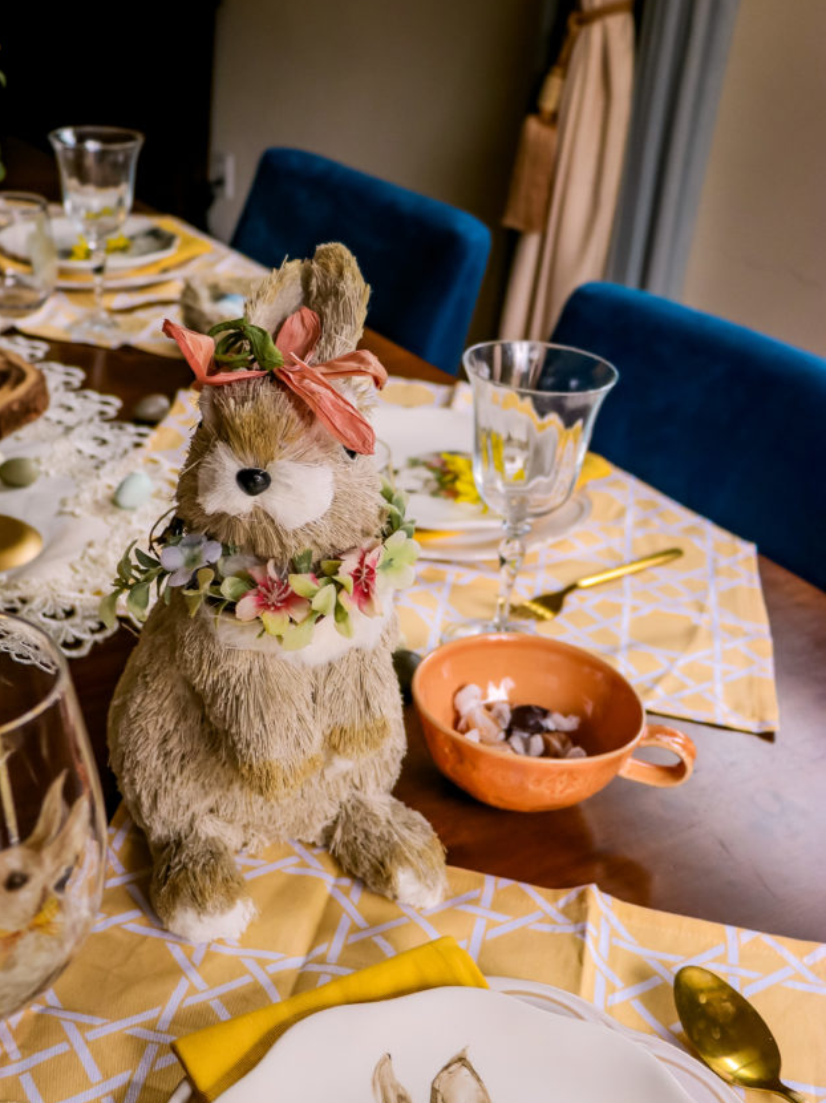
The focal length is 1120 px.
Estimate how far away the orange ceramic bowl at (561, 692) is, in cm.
70.3
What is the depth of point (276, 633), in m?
0.56
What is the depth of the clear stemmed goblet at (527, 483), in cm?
83.5
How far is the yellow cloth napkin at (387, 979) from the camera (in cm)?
52.0
